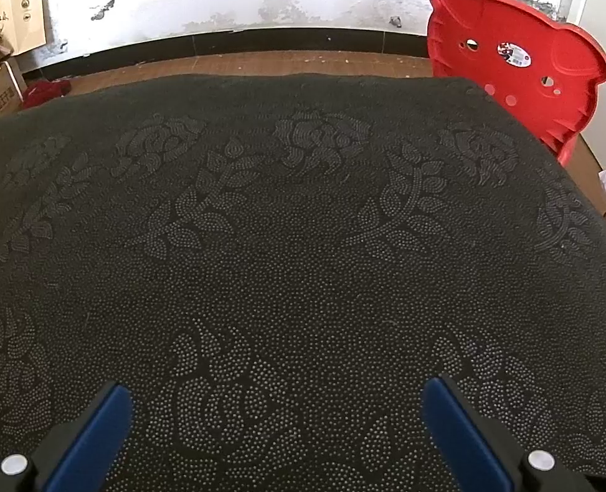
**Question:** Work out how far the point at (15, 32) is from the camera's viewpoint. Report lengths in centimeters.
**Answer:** 107.3

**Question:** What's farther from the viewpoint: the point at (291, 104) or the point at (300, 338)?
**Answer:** point at (291, 104)

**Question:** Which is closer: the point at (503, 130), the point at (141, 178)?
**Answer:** point at (141, 178)

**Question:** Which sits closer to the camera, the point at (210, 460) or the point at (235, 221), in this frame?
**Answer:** point at (210, 460)

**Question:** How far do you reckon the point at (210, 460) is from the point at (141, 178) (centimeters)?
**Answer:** 24.9

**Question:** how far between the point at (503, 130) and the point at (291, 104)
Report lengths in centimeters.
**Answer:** 24.3

